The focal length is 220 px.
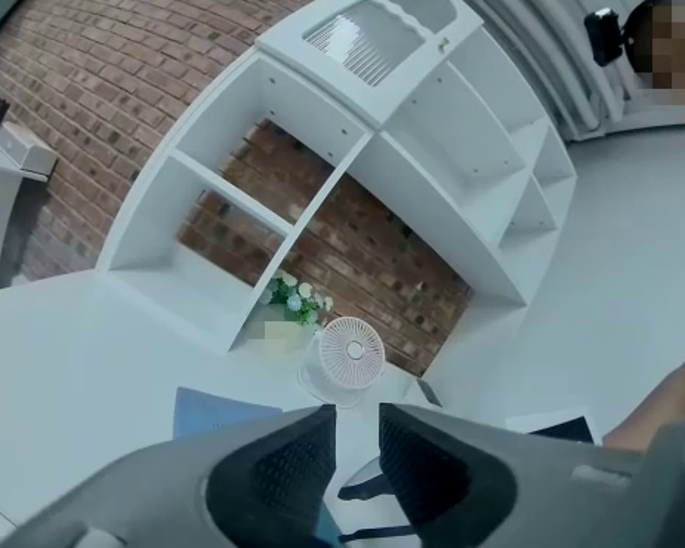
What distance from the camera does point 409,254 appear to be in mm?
782

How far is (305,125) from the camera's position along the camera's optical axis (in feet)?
1.578

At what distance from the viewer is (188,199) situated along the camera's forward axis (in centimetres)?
47.1

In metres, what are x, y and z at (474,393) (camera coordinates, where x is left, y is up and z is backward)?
(-0.425, -0.383, -0.591)

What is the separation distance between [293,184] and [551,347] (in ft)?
2.995

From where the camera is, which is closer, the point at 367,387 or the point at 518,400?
the point at 367,387

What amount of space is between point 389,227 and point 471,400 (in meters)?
0.641

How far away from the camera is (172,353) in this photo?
274mm

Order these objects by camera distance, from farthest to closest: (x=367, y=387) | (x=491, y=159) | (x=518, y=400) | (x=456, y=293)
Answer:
1. (x=456, y=293)
2. (x=491, y=159)
3. (x=518, y=400)
4. (x=367, y=387)

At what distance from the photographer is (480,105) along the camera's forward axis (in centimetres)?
46.3

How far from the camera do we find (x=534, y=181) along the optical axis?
1.749ft

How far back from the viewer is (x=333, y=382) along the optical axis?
0.388 m

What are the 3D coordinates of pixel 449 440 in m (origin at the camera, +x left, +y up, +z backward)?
(-0.037, -0.058, -0.061)

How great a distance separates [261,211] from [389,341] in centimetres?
65.5

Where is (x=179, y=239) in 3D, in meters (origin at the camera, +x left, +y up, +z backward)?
(0.473, 0.108, -0.581)

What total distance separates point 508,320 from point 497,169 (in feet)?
1.663

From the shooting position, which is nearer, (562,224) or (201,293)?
(201,293)

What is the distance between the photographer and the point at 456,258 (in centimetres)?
68.1

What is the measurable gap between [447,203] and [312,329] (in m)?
0.440

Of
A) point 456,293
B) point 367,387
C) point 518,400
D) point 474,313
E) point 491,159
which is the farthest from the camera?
point 456,293

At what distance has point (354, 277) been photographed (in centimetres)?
74.1

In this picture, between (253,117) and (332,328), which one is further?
(253,117)

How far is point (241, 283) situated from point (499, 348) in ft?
2.646
